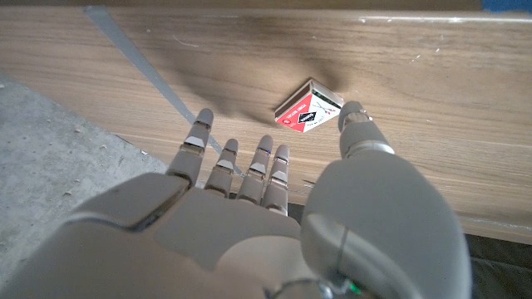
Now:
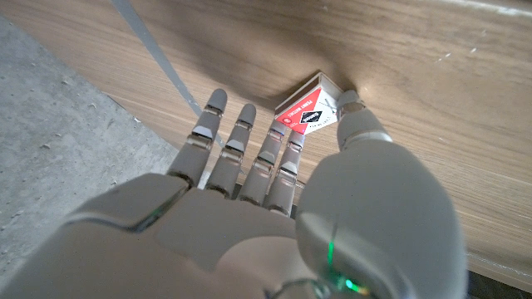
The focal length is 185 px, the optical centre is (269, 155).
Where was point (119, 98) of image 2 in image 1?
[127, 135]
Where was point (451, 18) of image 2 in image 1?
[415, 31]
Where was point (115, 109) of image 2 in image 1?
[124, 146]
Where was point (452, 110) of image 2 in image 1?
[432, 97]
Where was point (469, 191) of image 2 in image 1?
[463, 161]
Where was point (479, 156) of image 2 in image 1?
[464, 129]
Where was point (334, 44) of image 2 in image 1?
[324, 62]
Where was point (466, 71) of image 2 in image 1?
[436, 65]
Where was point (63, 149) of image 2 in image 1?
[83, 193]
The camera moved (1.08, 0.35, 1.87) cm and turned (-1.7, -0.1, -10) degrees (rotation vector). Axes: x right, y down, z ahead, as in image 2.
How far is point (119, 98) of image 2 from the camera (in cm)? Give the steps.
Same point in image 1: (127, 135)
Lens distortion: small
Without the rotation = (127, 135) rotated by (1.7, 0.1, 10) degrees = (133, 105)
Shift in x = 133 − 119 = 14 px
Pixels from centre = 133 − 269 = -136 px
Depth = (focal length × move right − pixels from centre × move ahead) ÷ shift = (185 × 1.08 − (-136) × 1.87) ÷ 14 = (199.8 − (-254.32)) ÷ 14 = 454.12 ÷ 14 = 32.4 cm
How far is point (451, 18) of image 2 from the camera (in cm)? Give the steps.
Same point in image 1: (415, 31)
Lens distortion: small, but non-square pixels can throw off triangulation
Depth by eye ≈ 7.7 cm
